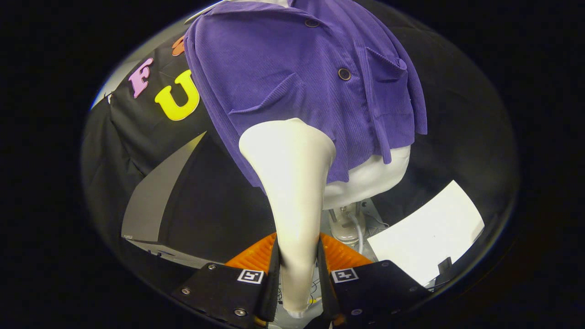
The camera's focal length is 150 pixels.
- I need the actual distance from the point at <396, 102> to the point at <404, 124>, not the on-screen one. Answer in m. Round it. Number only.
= 0.06
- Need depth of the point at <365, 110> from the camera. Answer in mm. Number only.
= 215
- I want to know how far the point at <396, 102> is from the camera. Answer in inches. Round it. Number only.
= 8
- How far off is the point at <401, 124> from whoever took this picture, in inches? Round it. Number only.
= 9
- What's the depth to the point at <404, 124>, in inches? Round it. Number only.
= 9
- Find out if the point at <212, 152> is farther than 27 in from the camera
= nope
